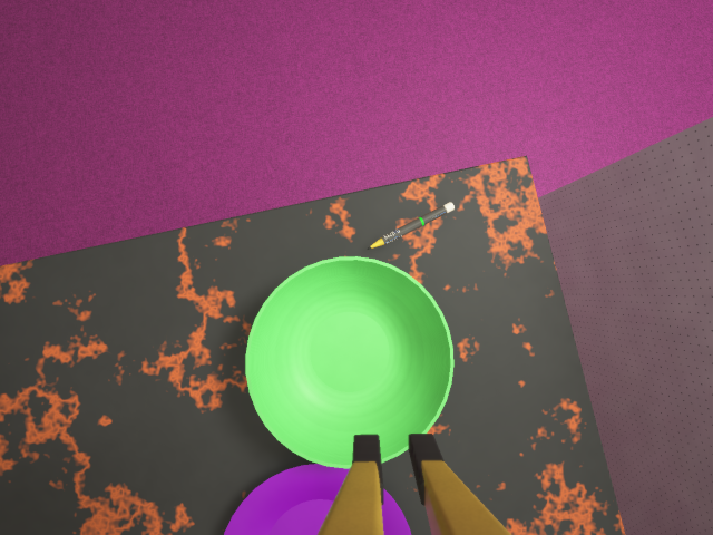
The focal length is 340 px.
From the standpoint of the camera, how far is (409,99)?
1073 millimetres

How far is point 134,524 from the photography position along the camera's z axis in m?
0.328

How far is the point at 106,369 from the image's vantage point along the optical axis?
336 millimetres

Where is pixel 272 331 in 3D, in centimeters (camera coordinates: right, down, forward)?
(-7.9, 6.0, 32.0)

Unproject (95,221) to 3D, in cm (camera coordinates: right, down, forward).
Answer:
(-76.3, -13.5, 99.9)

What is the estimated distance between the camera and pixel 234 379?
341 mm

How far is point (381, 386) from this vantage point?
0.344 m

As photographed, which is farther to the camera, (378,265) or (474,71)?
(474,71)

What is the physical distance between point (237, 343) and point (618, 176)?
65.7cm

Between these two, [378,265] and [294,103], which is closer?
[378,265]

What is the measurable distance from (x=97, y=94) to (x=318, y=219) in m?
1.098

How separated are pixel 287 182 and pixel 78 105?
0.660 metres

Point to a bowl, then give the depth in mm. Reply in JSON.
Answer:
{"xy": [349, 359], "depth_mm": 345}

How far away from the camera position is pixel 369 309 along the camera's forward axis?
348mm

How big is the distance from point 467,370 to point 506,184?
0.664ft

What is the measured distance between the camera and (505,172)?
37.0cm

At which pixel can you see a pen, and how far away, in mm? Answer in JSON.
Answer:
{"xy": [413, 225], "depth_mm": 352}

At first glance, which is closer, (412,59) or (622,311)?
(622,311)

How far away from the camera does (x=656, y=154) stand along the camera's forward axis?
0.512 m
